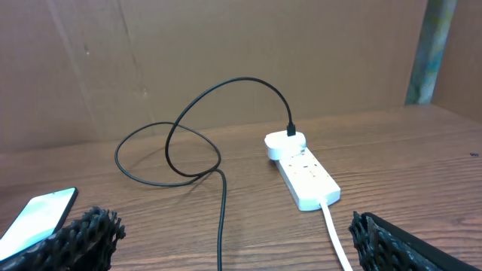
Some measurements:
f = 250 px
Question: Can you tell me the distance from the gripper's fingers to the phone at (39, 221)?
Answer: 419 mm

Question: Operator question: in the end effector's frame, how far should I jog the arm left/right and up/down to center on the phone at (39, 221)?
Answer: 304 mm to the left, then 202 mm down

